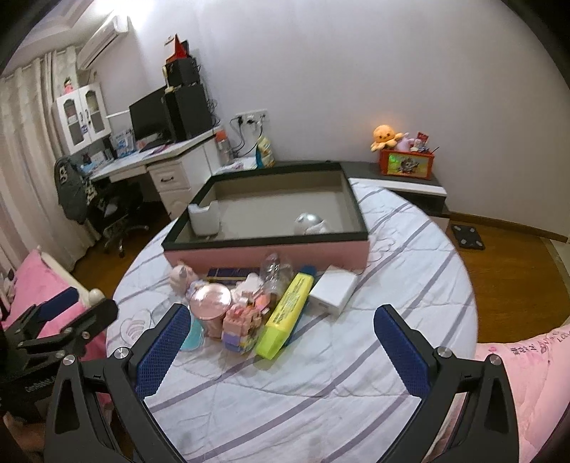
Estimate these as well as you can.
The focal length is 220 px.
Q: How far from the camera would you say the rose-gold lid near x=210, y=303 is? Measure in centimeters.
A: 20.7 centimeters
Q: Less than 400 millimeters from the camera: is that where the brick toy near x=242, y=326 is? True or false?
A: True
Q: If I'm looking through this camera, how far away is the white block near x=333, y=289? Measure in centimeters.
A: 23.3 centimeters
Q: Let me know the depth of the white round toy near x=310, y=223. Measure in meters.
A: 0.284 meters
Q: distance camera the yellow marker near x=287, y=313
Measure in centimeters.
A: 21.1 centimeters
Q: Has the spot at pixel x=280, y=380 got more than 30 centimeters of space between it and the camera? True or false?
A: False
